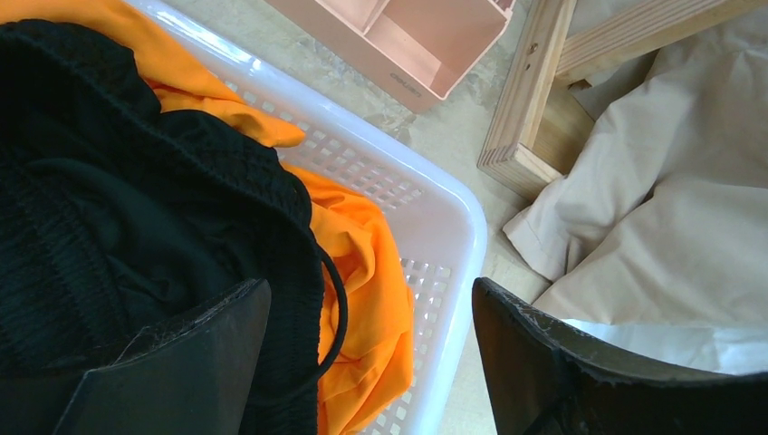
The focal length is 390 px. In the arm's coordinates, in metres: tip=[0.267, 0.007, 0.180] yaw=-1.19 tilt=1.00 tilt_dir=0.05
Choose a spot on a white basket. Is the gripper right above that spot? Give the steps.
White basket: at (436, 217)
Going straight down, the gripper lands at: (312, 277)
Gap right in the image ≈ 0.087 m
Gap up in the image ≈ 0.038 m
Image right, in the arm's axes = (cos(yaw), sin(yaw)) = (cos(-1.19), sin(-1.19)) = (0.372, -0.928)
Image up, in the arm's axes = (-sin(yaw), cos(yaw)) = (0.928, 0.372)
Move = gap right × image right + gap up × image up = 0.087 × (0.372, -0.928) + 0.038 × (0.928, 0.372) = (0.068, -0.067) m
Goal = tip + move = (0.267, 0.007) + (0.068, -0.067) = (0.335, -0.060) m
Length of the move = √(0.068² + (-0.067)²) = 0.095 m
Lined up (within 0.02 m)? 0.095 ≥ 0.02, so no
